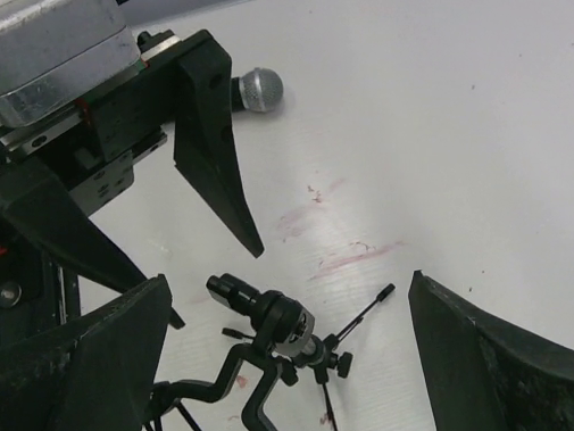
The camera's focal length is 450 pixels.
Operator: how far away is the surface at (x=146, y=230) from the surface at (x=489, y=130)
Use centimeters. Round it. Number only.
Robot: 41
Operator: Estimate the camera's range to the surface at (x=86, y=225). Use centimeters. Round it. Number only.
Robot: 19
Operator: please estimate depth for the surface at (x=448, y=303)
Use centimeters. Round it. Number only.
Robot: 11
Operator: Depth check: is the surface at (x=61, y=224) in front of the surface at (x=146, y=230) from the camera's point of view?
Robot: Yes.
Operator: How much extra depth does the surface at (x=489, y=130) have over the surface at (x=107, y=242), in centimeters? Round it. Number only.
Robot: 31
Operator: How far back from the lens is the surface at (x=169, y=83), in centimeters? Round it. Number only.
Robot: 19
